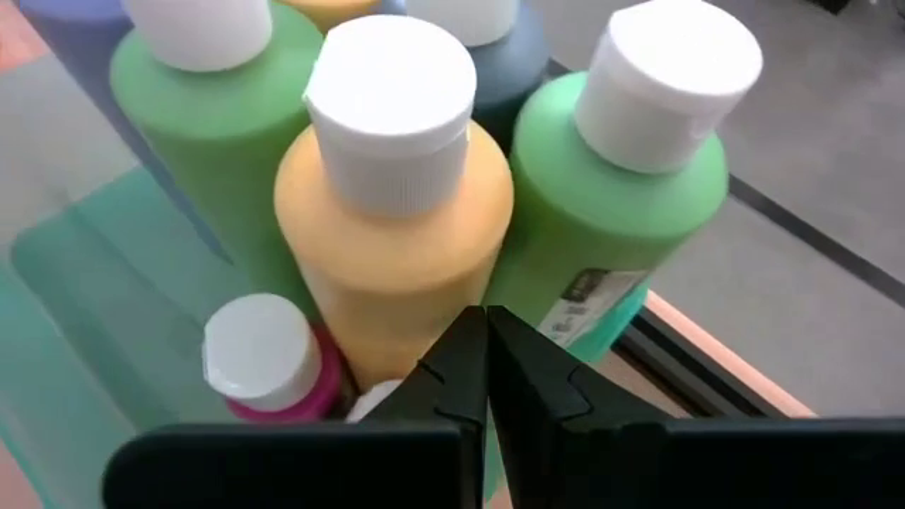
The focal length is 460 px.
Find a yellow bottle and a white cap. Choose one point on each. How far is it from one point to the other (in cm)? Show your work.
Yellow bottle: pixel (393, 197), depth ≈ 7.8 cm
White cap: pixel (676, 64), depth ≈ 7.5 cm
Difference across the image ≈ 5.2 cm
Depth difference = 7.8 − 7.5 = 0.3 cm
Straight-line distance = √(difference across the image² + depth difference²) = √(5.2² + 0.3²) = 5.2 cm
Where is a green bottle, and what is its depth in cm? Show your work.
Location: (620, 174)
Edge pixels: (524, 108), (710, 218)
Apparent span = √((710 − 524)² + (218 − 108)²) = 216 px
Real span ≈ 4.6 cm
Distance = focal length × real span / apparent span = 460 × 4.6 / 216 = 9.8 cm
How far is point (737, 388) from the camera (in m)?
0.195
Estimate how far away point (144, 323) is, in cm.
20.8
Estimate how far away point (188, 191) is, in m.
0.122
